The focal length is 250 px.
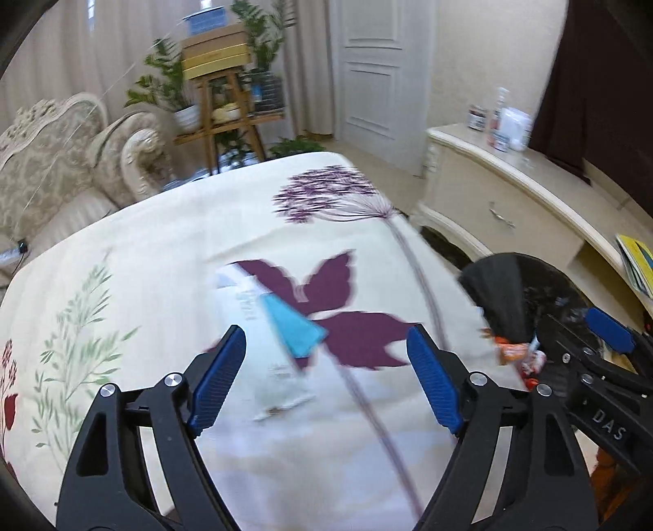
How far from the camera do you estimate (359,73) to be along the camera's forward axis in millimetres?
1421

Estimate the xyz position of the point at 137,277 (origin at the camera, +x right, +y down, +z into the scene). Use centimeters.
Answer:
(-18.6, 1.3, 19.5)

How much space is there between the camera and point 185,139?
0.976m

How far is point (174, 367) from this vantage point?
0.139 m

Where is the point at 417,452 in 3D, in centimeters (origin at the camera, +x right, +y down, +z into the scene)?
(4.8, 10.1, 10.0)

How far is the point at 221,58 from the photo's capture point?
723mm

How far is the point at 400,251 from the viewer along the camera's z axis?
7.79 inches

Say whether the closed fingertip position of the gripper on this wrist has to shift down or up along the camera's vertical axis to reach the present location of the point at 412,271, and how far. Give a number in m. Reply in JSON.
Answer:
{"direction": "up", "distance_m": 0.029}

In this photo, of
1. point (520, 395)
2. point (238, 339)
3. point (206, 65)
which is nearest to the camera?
point (520, 395)

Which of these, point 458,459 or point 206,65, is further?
point 206,65

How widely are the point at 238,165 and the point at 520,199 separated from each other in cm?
127.4

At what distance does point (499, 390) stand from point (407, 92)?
1.666 meters

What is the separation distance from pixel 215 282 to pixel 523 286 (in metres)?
0.410

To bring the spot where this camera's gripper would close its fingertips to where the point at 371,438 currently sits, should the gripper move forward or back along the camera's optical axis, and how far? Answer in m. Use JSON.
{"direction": "back", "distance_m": 0.020}

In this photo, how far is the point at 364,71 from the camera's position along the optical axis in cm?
138.0

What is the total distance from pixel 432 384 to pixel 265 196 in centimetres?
24.5

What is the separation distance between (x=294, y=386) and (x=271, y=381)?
0.043ft

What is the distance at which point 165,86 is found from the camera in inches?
30.93

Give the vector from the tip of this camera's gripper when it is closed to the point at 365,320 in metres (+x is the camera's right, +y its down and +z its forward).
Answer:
(0.025, 0.002, 0.029)

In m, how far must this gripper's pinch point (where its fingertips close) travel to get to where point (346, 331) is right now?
0.029

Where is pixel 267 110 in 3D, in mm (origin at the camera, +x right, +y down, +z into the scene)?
(-290, -748, 1041)

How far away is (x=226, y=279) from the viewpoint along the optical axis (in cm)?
17.8

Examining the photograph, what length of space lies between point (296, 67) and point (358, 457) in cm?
213.5

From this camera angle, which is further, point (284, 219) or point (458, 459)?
point (284, 219)

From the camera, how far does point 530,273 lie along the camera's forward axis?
0.961ft

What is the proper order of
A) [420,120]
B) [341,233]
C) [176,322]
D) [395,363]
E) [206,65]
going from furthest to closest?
[420,120] → [206,65] → [341,233] → [176,322] → [395,363]

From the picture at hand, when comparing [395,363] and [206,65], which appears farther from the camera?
[206,65]
